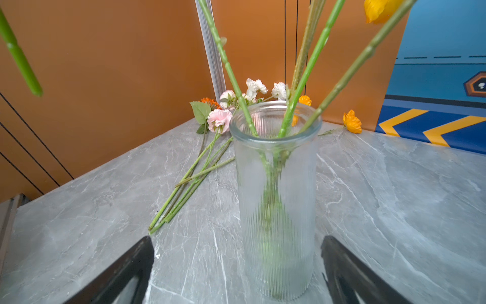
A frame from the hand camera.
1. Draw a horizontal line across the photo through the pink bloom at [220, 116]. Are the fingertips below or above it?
Below
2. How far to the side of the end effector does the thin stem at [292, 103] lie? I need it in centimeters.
4.4 centimeters right
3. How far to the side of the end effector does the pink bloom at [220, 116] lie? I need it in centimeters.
4.2 centimeters left
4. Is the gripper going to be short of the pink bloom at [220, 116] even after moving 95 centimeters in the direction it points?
No
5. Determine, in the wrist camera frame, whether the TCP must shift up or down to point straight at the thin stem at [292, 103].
Up
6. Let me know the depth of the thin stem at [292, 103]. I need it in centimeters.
12.9 centimeters
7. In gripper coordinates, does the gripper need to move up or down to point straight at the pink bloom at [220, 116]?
Down
